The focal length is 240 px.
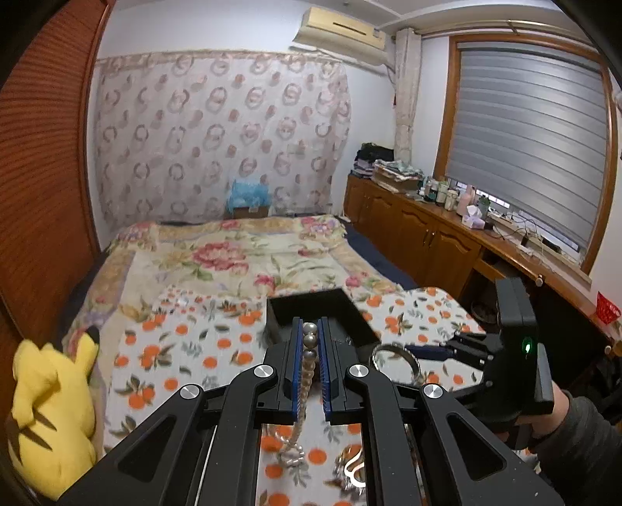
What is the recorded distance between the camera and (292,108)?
175.6 centimetres

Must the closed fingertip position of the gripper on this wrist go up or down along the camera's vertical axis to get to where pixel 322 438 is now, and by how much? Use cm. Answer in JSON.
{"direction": "down", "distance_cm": 17.0}

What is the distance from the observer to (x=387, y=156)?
79.76 inches

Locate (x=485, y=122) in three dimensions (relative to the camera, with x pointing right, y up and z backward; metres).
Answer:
(1.377, 1.120, -1.253)

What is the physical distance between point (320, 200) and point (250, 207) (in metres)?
0.704

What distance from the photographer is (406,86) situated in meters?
1.649

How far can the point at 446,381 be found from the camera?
0.308 metres

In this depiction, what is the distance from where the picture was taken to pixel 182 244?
3.747ft

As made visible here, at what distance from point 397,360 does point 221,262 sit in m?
0.897

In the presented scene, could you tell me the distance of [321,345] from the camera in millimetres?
98

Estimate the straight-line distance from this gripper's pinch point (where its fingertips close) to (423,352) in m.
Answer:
0.180

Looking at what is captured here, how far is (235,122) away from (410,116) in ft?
5.168

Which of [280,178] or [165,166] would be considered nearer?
[165,166]

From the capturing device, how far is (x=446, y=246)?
136.7 centimetres

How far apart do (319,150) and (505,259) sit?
175.2 cm

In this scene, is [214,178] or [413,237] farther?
[214,178]

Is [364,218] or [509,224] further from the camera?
[364,218]

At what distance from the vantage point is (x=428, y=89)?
1568 mm

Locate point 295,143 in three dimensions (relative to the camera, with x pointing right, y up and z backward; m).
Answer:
(-0.140, 1.086, -1.937)

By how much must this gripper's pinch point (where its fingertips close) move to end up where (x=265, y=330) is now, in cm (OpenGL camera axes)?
(-7.2, -6.9, -23.8)

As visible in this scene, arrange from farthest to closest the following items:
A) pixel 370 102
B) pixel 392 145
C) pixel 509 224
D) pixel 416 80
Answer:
pixel 392 145 > pixel 370 102 > pixel 416 80 > pixel 509 224

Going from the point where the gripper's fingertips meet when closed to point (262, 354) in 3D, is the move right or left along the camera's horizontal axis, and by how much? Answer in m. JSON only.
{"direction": "left", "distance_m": 0.071}

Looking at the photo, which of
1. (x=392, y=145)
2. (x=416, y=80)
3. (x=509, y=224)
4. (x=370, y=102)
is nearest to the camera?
(x=509, y=224)

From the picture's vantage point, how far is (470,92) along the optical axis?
1.265 m

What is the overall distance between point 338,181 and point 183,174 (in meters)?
1.468

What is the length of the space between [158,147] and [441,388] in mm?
2156

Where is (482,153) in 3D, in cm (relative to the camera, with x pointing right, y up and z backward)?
(135.5, 88.2, -137.4)
